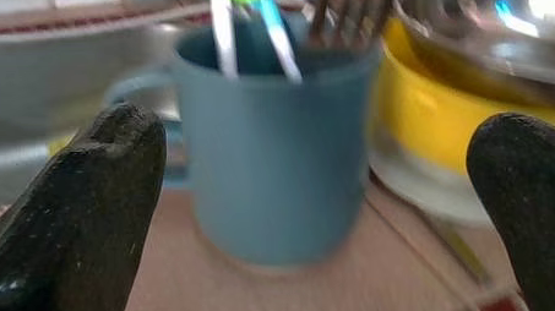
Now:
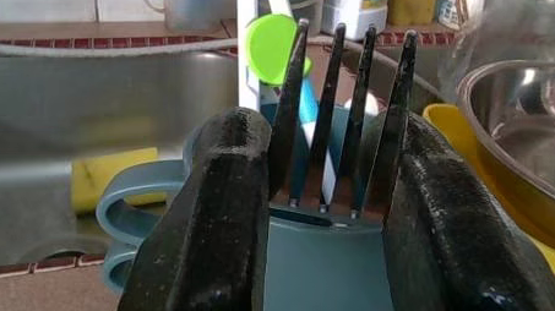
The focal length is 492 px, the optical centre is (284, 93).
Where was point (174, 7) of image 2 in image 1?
out of view
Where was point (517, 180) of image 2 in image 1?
[439, 50]
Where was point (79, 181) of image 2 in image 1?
hidden
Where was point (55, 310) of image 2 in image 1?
hidden
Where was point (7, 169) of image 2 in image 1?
out of view
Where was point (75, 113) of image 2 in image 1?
[44, 96]
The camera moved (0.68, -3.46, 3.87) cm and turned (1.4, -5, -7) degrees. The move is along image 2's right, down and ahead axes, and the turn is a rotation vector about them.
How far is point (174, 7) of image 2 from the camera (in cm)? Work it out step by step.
Same point in image 1: out of view, so can't triangulate
Depth by eye ≈ 54.4 cm
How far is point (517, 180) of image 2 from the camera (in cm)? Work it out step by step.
Same point in image 1: (439, 50)
Lens distortion: small
With the camera's turn undone = (439, 50) rotated by (-1.4, 5, 7) degrees = (491, 83)
Disparity in y = 83 - 180 = -97 px
Pixels from centre = 83 - 93 = -10 px
Depth = (focal length · move down - pixels from centre · move ahead) / disparity = (492 · (-3.46) - (-10) · 3.87) / (-97) = (-1702.32 - (-38.7)) / (-97) = -1663.62 / (-97) = 17.2 cm
